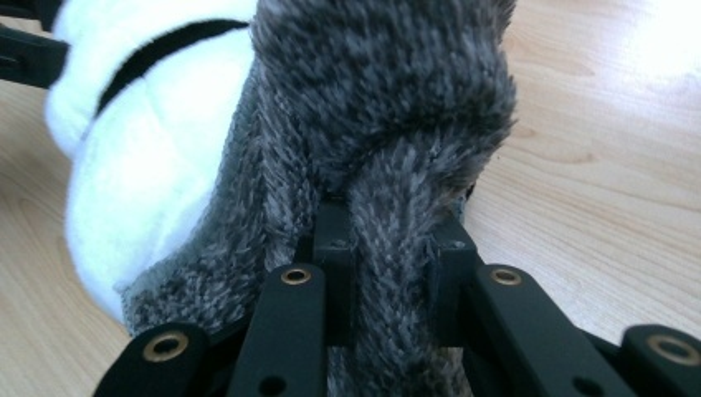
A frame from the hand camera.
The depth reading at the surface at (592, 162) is 7.9 in.
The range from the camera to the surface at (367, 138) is 3.2 in.
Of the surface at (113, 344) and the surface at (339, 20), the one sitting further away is the surface at (113, 344).
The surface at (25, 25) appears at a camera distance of 14.5 in.
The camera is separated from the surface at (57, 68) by 6.9 in.
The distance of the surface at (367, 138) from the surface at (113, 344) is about 8.5 in.
